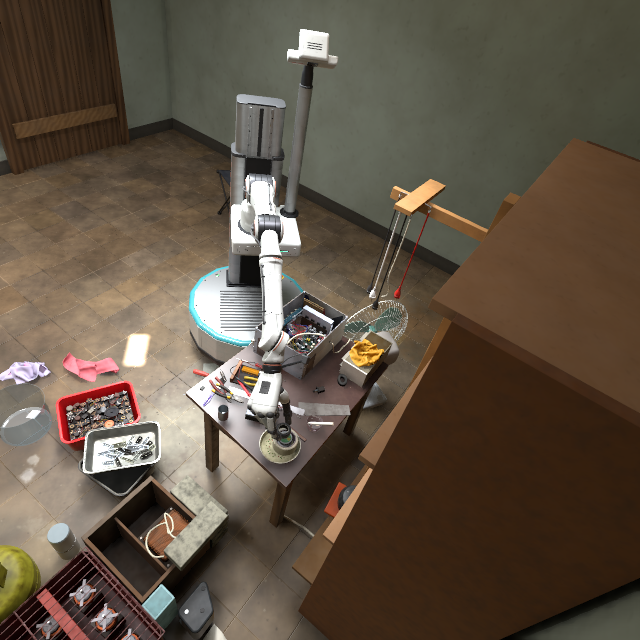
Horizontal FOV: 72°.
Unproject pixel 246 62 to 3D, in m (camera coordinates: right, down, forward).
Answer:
(-0.568, -1.989, 3.370)

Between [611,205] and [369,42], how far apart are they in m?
2.431

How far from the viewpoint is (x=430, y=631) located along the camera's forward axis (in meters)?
1.030

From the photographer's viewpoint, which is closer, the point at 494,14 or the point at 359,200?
the point at 494,14

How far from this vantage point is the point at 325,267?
3.064 meters

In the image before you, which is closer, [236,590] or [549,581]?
[549,581]

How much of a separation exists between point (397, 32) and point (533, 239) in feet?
8.174

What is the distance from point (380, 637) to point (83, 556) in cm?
98.8

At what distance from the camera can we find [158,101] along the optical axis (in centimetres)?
395.4

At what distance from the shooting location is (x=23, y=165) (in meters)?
3.262

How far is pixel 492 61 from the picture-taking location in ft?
7.965

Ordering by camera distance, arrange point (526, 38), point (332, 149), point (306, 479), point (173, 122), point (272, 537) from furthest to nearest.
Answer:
point (173, 122) > point (332, 149) > point (526, 38) > point (306, 479) > point (272, 537)

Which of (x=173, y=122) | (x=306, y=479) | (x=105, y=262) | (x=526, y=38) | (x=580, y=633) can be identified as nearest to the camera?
(x=580, y=633)

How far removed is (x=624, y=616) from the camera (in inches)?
23.55

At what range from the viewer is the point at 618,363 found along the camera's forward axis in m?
0.543

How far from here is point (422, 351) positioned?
2633mm

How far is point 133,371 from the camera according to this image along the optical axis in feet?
7.196

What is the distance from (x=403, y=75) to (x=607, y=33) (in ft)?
3.557

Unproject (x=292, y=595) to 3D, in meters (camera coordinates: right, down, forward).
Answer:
(-0.102, 1.021, 1.616)

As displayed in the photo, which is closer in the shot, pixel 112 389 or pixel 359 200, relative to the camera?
pixel 112 389

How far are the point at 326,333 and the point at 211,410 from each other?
57.4 cm

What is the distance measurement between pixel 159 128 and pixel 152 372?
2.876 metres

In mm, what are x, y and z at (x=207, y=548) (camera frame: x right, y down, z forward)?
(-426, 865, 1651)
